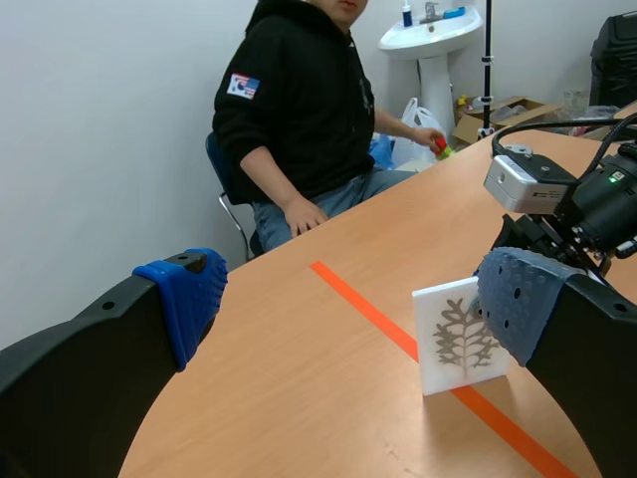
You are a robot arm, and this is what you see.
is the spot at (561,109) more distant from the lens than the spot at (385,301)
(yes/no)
yes
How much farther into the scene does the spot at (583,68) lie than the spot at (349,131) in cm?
Around 139.6 centimeters deeper.
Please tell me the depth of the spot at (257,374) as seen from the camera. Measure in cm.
About 46.9 centimeters.
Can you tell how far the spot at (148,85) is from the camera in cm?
About 88.7 centimeters.
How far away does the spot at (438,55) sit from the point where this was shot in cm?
About 225.6 centimeters.
